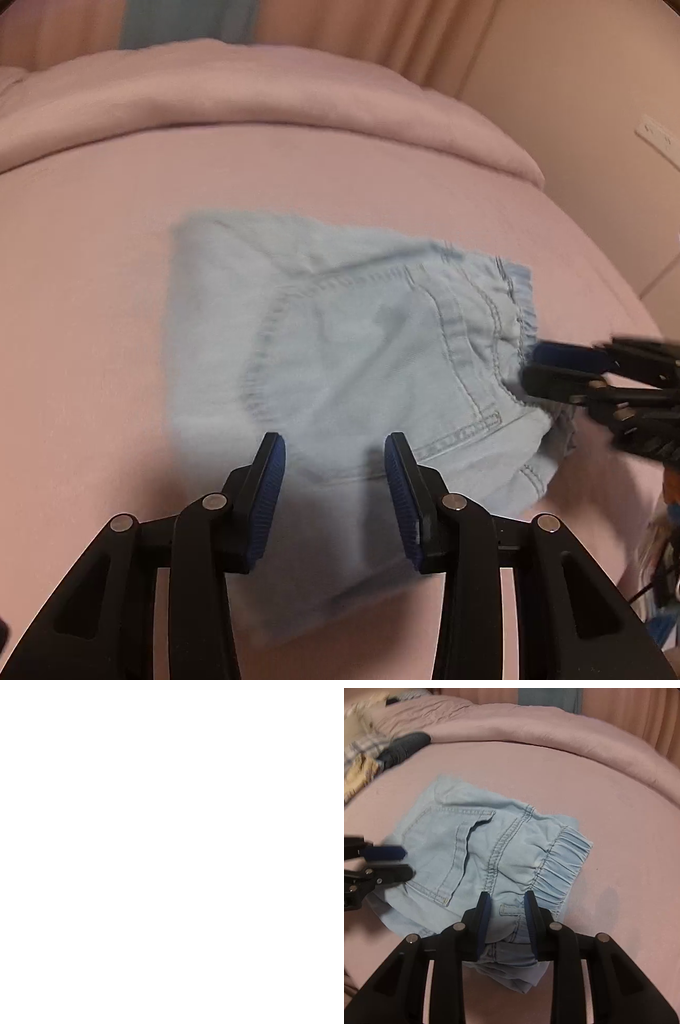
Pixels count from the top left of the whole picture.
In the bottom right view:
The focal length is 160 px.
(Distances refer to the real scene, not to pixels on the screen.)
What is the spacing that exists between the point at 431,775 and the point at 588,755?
0.440 m

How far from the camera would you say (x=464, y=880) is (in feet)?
0.488

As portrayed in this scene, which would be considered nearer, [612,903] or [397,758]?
[612,903]

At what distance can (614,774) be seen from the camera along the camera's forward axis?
0.343 metres

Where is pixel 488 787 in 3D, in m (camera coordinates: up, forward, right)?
(0.142, 0.303, -0.049)

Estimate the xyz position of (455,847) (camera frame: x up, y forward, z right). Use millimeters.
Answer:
(10, 162, -61)

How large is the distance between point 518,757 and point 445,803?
289 millimetres

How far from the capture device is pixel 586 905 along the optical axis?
0.186 meters

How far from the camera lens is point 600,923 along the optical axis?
0.172m

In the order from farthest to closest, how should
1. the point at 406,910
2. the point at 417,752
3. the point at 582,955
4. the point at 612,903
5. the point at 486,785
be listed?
the point at 417,752
the point at 486,785
the point at 612,903
the point at 406,910
the point at 582,955

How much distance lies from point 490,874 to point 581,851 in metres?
0.092

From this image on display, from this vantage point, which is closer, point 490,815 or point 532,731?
point 490,815

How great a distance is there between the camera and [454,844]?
0.162 metres

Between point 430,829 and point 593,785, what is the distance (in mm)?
359

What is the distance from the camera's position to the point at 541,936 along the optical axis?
2.98 inches

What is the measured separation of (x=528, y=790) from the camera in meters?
0.300

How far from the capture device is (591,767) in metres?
0.354
